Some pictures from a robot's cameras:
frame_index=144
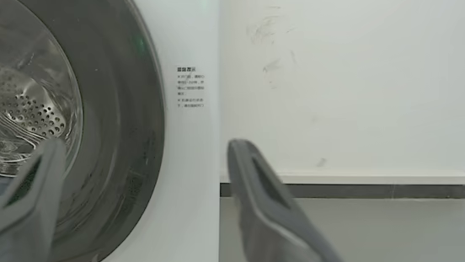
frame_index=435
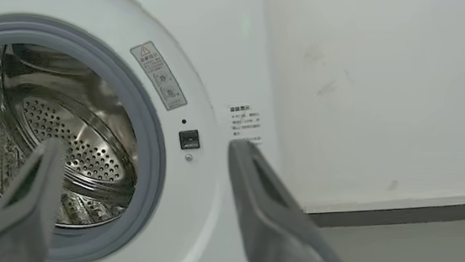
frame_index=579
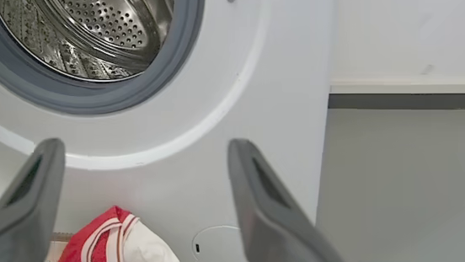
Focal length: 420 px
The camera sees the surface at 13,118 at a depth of 56 cm.
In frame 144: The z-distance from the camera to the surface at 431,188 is 123 cm.
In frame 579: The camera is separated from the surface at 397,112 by 115 cm.
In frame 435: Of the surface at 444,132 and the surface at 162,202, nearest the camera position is the surface at 162,202.
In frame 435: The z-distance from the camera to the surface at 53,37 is 44 cm.
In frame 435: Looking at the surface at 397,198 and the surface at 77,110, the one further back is the surface at 397,198.
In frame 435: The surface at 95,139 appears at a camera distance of 88 cm.
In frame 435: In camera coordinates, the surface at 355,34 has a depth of 102 cm.
